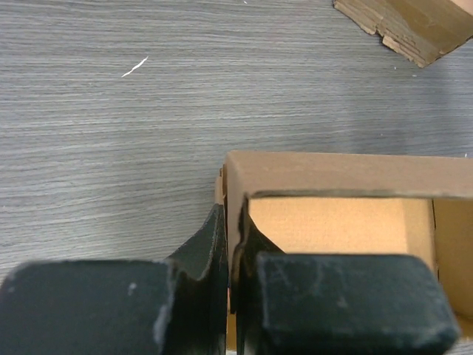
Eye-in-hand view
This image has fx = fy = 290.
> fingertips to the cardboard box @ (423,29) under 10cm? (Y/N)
N
